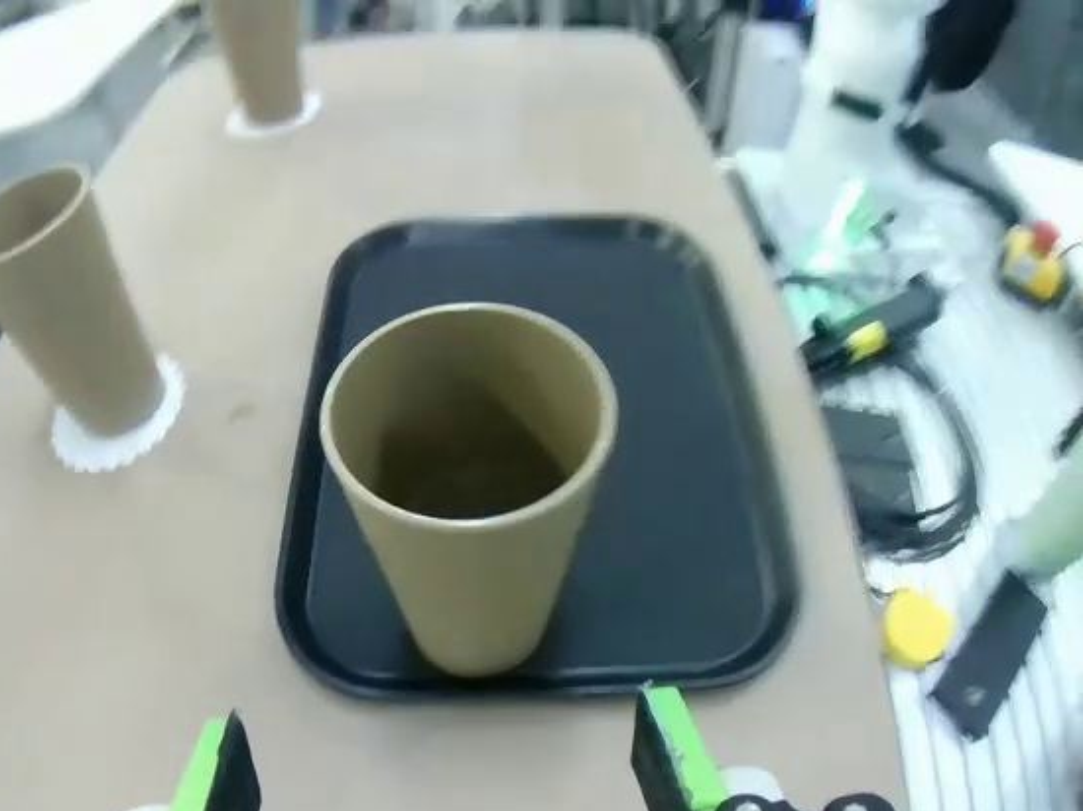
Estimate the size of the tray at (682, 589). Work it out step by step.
Actual size ~ 26.3 cm
Opposite edges: (296, 459), (767, 453)
Apparent size = sqrt((767 - 296)**2 + (459 - 453)**2) = 471 px
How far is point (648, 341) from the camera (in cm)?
43.5
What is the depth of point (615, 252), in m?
0.482
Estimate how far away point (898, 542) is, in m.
0.495
